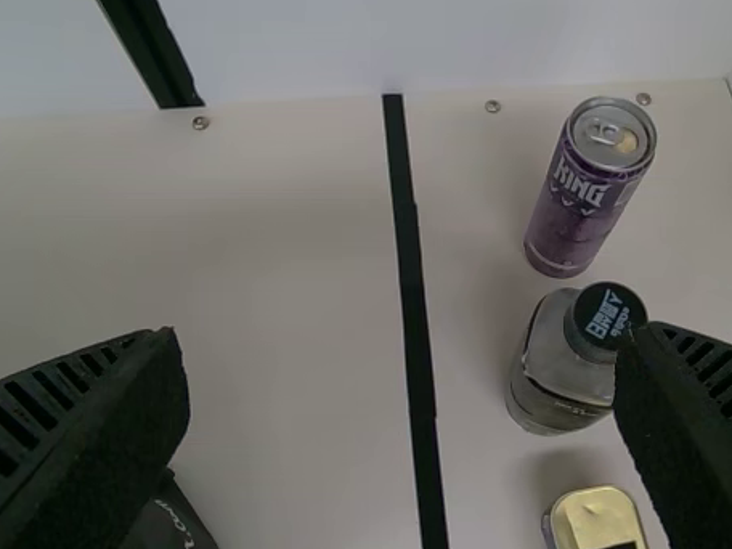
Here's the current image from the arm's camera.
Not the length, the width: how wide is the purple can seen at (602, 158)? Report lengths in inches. 2.1 inches
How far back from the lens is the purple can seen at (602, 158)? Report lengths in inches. 14.5 inches
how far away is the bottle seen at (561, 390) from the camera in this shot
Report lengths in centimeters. 34.7 centimeters
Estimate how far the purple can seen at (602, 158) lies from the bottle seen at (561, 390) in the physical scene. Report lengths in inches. 5.4 inches
